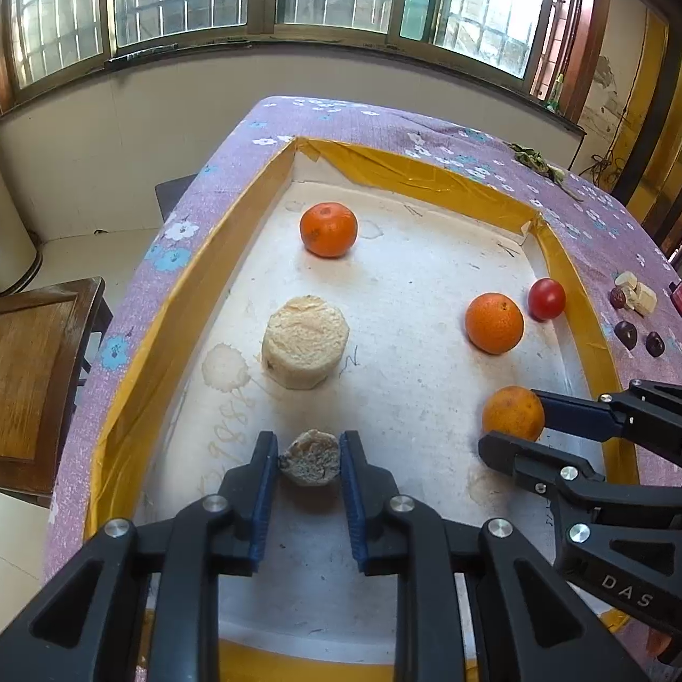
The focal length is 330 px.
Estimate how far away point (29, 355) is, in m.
0.447
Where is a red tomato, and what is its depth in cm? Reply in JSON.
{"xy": [546, 298], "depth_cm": 17.7}
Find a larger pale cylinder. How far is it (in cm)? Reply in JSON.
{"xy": [305, 341], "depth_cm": 12.7}
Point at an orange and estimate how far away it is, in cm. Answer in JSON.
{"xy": [328, 228], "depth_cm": 17.7}
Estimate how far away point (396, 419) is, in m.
0.142
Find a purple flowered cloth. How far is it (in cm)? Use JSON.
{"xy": [364, 121], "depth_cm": 35.5}
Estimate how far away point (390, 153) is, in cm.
22.2
